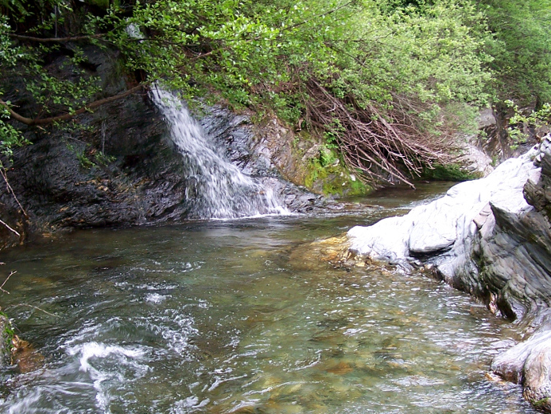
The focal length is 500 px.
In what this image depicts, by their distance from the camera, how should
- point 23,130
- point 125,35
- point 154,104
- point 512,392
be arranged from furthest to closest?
point 154,104 → point 23,130 → point 125,35 → point 512,392

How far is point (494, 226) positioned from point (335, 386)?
295 centimetres

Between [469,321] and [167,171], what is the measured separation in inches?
311

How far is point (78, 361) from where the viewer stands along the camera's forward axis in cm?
442

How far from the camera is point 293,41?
7.77 meters

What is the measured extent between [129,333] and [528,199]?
4183mm

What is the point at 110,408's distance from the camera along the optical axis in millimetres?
3731

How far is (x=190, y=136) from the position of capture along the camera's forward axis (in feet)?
40.2

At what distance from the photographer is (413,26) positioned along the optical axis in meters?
14.6

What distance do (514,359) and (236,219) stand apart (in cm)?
795

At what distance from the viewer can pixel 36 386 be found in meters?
3.95

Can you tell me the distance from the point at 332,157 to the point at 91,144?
266 inches

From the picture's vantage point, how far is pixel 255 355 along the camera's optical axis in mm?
4502

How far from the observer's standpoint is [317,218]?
37.1 ft

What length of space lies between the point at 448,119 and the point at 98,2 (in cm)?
1105

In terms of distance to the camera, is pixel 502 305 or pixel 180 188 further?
pixel 180 188

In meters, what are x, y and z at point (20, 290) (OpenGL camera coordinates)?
(-3.21, -1.04, -6.22)

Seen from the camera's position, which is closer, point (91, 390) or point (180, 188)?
point (91, 390)

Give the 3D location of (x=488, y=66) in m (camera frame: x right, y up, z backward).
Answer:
(8.17, 5.38, -19.20)

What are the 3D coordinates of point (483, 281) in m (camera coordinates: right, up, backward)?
(2.42, -0.87, -5.82)

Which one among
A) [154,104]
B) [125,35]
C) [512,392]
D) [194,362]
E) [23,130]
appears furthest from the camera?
[154,104]

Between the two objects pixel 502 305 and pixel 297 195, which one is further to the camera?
pixel 297 195

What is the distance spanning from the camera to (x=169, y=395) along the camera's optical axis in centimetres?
387
